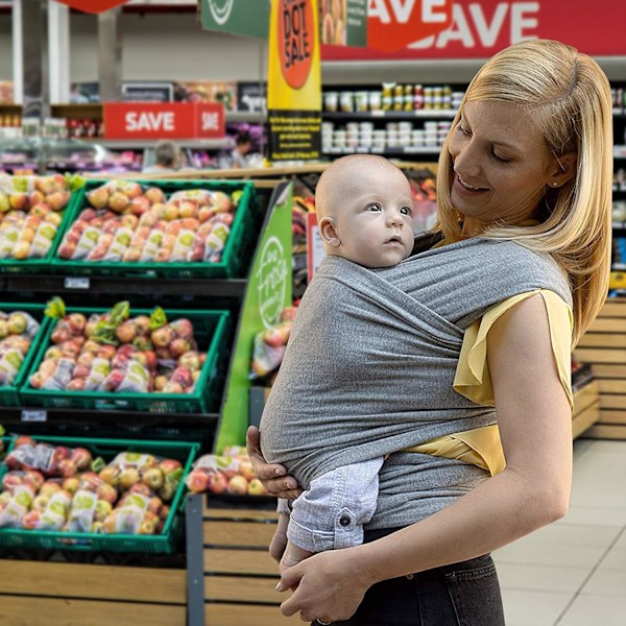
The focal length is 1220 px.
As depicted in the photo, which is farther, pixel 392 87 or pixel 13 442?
pixel 392 87

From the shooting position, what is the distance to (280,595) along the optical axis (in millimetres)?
3703

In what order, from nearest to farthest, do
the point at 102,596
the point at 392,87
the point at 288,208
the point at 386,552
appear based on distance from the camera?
the point at 386,552, the point at 102,596, the point at 288,208, the point at 392,87

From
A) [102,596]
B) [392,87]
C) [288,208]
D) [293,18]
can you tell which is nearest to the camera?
[102,596]

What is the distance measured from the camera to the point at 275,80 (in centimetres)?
595

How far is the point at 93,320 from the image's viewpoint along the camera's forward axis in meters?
4.25

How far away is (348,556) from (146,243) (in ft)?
9.91

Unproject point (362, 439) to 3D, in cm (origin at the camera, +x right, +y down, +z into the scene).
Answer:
(6, 15, 140)

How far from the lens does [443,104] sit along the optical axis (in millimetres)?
10516

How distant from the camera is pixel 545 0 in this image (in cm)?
975

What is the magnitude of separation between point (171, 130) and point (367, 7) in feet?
14.2

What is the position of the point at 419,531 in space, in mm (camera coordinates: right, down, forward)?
(115, 236, 1312)

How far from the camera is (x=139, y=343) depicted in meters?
4.14

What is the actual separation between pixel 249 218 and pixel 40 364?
2.97 feet

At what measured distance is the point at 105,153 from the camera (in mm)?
11109

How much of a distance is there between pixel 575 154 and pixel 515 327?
0.25 metres

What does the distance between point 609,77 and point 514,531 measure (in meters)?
9.12

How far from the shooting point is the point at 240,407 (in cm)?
418

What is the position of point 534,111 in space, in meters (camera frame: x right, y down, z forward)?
(0.25, -0.23, 1.39)

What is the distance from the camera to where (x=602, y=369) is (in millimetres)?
7973

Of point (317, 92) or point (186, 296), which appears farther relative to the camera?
point (317, 92)

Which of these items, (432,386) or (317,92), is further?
(317,92)

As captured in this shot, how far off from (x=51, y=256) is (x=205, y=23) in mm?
1200
